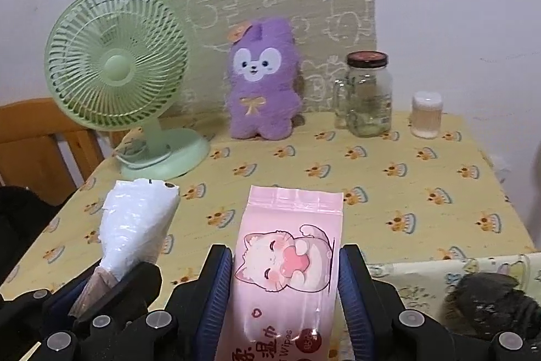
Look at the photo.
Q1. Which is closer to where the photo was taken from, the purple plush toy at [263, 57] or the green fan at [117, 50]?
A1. green fan

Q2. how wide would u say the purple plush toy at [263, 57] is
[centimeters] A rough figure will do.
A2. 12

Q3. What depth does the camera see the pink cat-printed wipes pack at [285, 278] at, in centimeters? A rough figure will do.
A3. 11

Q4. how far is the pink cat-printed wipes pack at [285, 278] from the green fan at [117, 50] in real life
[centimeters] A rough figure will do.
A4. 39

